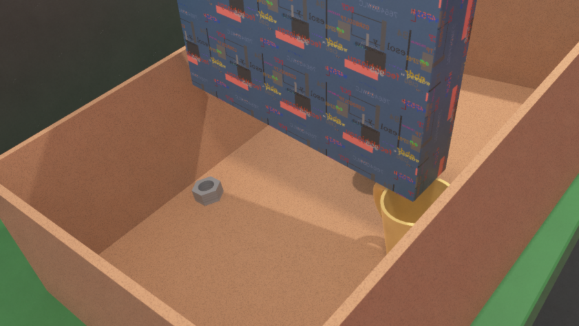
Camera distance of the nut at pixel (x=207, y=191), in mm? 714 mm
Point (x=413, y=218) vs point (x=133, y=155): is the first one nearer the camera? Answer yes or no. yes
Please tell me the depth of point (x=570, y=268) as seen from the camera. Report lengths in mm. 1694 mm
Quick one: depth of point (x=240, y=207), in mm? 705 mm
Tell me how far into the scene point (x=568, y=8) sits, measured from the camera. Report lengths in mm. 696 mm
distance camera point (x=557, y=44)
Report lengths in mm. 730 mm
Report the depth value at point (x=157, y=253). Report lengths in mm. 667 mm
